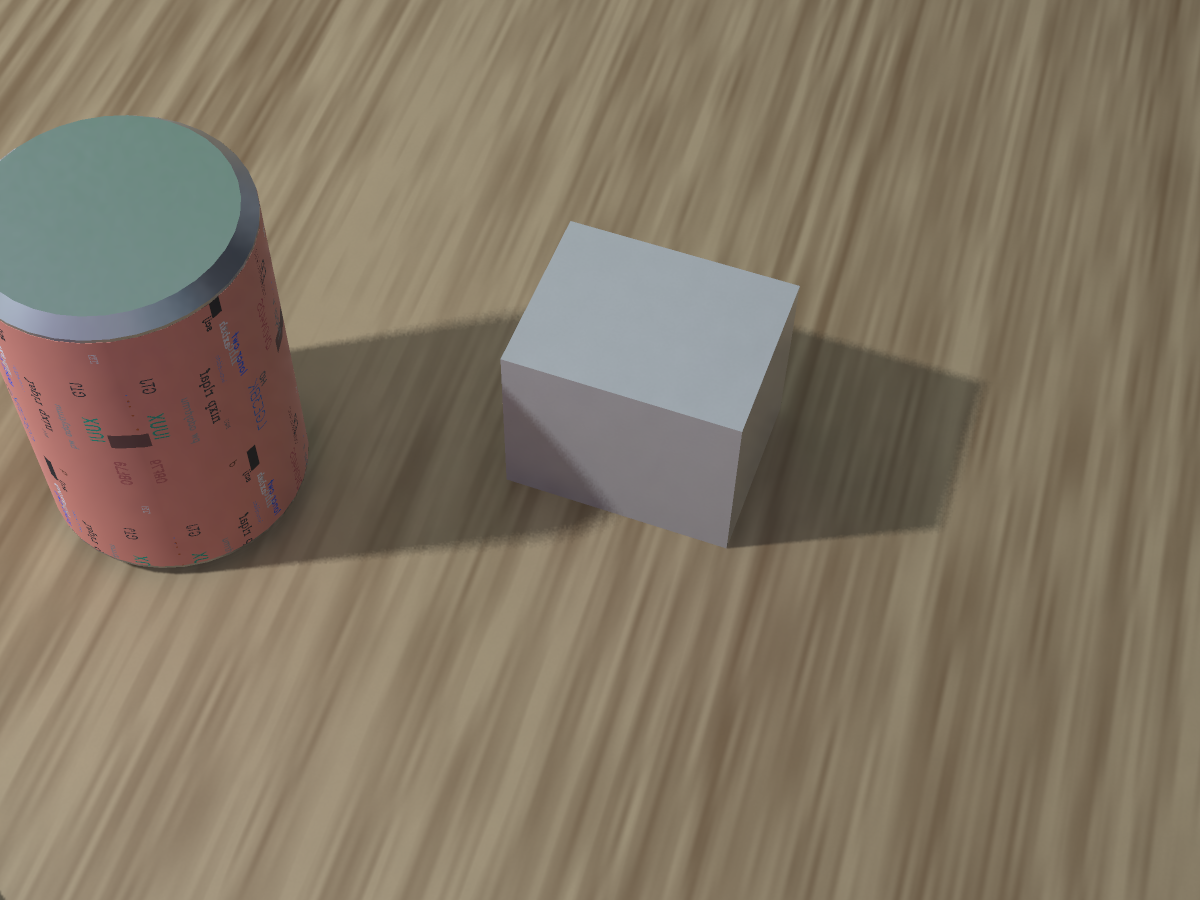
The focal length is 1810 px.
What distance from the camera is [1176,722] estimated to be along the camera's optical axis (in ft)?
1.599

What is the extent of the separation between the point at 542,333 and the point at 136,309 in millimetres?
113

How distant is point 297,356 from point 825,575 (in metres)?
0.175

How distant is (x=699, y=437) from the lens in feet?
1.571

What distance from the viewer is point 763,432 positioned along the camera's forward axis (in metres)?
0.520

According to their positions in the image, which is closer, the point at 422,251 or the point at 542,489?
the point at 542,489

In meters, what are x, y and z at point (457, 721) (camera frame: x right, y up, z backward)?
(-0.038, -0.073, -0.485)

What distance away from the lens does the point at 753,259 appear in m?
0.580

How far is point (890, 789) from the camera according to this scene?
475mm

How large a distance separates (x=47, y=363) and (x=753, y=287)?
0.188 m

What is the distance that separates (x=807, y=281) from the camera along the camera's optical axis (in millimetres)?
575

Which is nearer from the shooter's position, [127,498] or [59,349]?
[59,349]

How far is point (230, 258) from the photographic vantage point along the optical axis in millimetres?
435

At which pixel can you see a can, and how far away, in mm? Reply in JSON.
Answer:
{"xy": [147, 339], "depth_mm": 427}

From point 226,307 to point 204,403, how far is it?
0.030 m

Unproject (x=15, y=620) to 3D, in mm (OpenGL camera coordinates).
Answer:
(-162, -47, -500)

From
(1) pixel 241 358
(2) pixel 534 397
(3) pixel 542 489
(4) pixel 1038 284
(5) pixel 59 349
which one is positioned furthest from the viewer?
(4) pixel 1038 284

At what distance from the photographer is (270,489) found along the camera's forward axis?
50.2 cm
